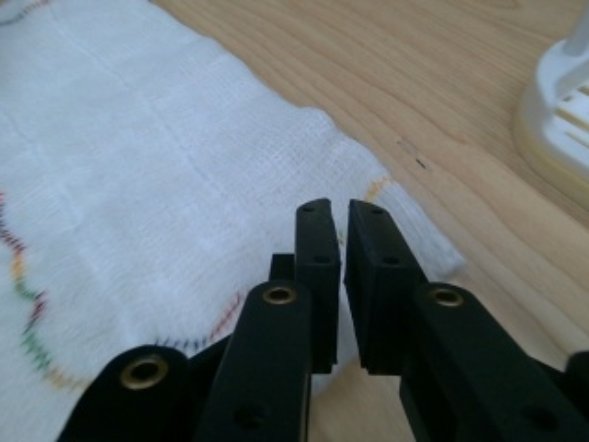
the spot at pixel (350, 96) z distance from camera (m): 0.179
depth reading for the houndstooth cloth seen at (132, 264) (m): Houndstooth cloth not visible
